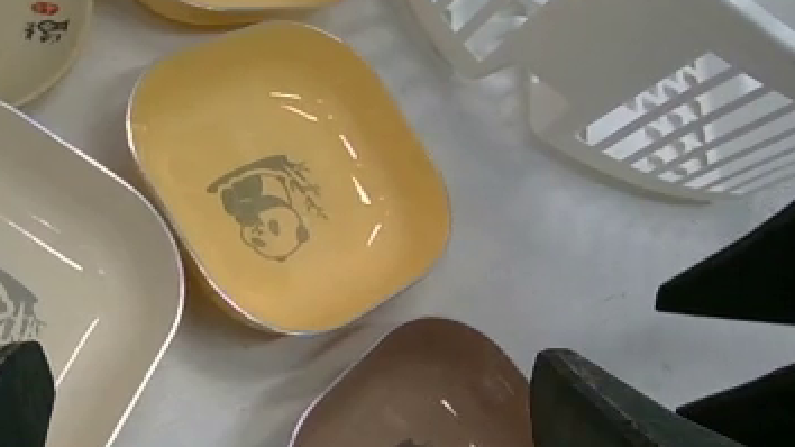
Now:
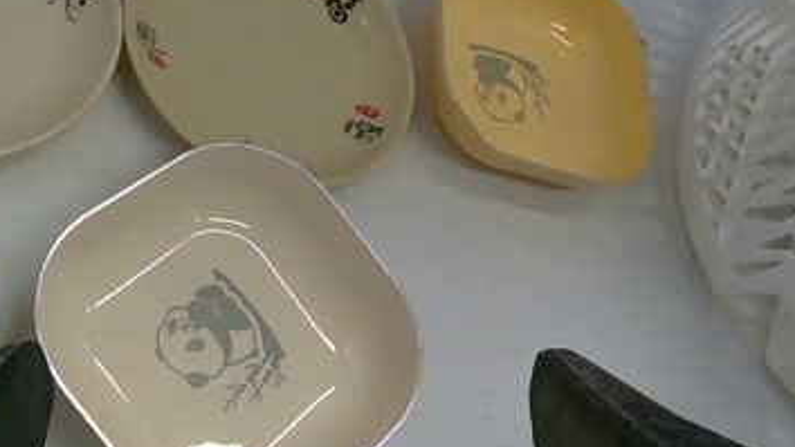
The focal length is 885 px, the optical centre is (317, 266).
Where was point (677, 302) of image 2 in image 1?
[433, 102]
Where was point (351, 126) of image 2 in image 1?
[33, 30]
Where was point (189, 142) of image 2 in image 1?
out of view
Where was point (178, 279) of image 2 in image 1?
out of view
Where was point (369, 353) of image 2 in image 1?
[126, 263]
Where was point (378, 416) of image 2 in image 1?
[153, 324]
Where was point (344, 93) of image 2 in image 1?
out of view
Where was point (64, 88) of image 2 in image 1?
out of view
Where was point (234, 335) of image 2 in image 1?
out of view
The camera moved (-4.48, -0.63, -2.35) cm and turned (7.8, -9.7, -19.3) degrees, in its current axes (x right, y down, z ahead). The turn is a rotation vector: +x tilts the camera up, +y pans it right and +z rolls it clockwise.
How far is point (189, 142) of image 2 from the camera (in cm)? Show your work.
Same point in image 1: out of view, so can't triangulate
Estimated depth ~ 39.2 cm
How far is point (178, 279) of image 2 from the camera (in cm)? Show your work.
Same point in image 1: out of view, so can't triangulate
Estimated depth ~ 38.0 cm
